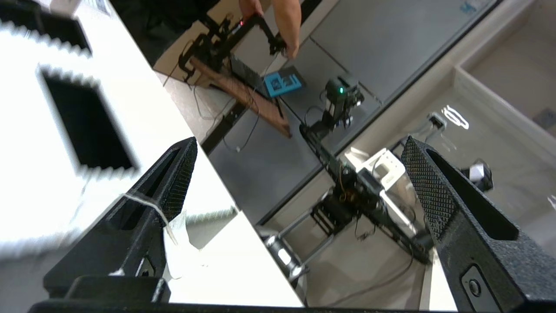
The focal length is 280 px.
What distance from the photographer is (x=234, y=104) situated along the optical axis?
1250mm

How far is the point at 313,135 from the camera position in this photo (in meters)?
1.181

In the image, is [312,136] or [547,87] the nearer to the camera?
[312,136]

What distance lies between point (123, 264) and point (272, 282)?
351mm

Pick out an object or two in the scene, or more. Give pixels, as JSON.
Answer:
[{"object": "pale translucent tea bag", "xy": [180, 245]}]

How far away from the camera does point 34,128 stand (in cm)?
10.5

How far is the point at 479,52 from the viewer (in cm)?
136.4

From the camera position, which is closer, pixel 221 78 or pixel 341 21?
pixel 221 78

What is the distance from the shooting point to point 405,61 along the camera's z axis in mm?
1268

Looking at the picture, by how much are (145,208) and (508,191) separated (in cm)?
185.5

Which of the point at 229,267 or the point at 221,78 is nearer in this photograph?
the point at 229,267

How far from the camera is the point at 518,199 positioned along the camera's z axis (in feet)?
4.646

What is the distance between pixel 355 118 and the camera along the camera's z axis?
136.3 centimetres

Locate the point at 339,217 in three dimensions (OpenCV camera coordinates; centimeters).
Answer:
(23.0, 23.4, 105.2)

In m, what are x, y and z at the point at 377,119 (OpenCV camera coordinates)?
(0.483, -0.175, 1.354)

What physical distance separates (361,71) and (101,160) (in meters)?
1.398

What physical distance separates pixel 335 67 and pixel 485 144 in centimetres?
93.1

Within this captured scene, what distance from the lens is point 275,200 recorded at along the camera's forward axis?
146.9cm
